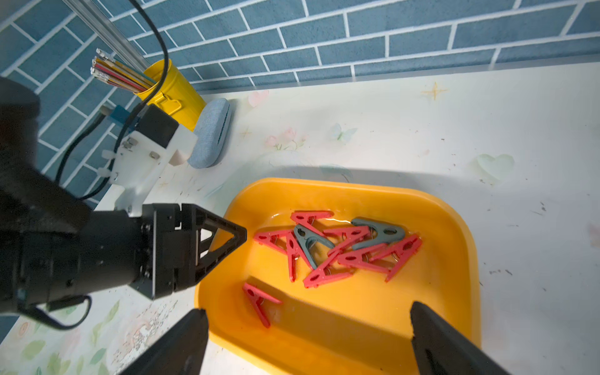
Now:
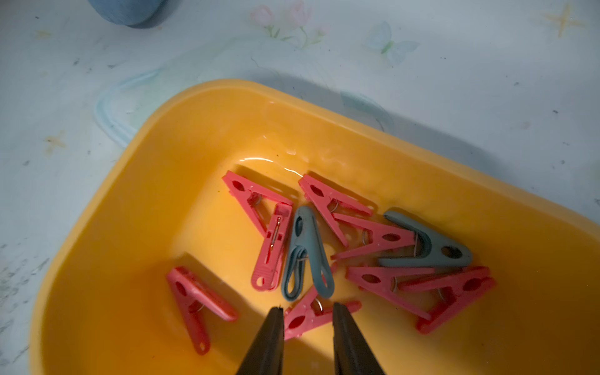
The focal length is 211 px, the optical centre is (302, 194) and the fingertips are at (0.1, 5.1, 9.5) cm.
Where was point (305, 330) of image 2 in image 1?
[319, 282]
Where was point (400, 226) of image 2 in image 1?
[360, 225]
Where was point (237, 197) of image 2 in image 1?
[263, 243]
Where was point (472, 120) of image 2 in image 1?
[395, 158]
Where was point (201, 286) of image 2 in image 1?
[260, 289]
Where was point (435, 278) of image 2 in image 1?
[386, 248]
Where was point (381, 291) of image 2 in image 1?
[357, 263]
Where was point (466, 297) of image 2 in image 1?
[406, 253]
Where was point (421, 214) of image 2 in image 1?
[370, 216]
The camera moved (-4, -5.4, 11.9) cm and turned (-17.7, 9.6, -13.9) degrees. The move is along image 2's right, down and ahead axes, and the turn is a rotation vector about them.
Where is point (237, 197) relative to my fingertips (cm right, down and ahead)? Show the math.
In image 1: (263, 243)
Lens distortion: small, but non-square pixels can throw off triangulation
Estimated depth ≈ 15.8 cm
Right of the camera = (x - centre x) * depth / focal length = (237 - 302) * 15.8 / 211 = -4.9 cm
Down from the camera = (y - centre y) * depth / focal length = (197 - 194) * 15.8 / 211 = 0.2 cm
Offset = (right, down, depth) - fingertips = (-4.9, 0.2, 15.8) - (0.1, 5.1, 9.5) = (-5.0, -4.9, 6.3) cm
Between the fingers? no
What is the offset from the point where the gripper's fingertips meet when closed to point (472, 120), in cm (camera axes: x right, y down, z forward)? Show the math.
In image 1: (395, 158)
Lens distortion: small
Without the rotation = (395, 158) rotated by (17.7, -9.6, 13.9) degrees = (375, 111)
Disparity in x = 375 - 472 = -97 px
Pixels from centre = 375 - 302 = 73 px
Depth = (focal length * move right - pixels from centre * move ahead) / disparity = (211 * (-4) - 73 * 11.9) / (-97) = (-844 - 868.7) / (-97) = -1712.7 / (-97) = 17.7 cm
Right of the camera ≈ 14.3 cm
Down from the camera ≈ -5.8 cm
Offset = (right, down, depth) - fingertips = (14.3, -5.8, 17.7) - (0.1, 5.1, 9.5) = (14.2, -10.9, 8.2) cm
Between the fingers? no
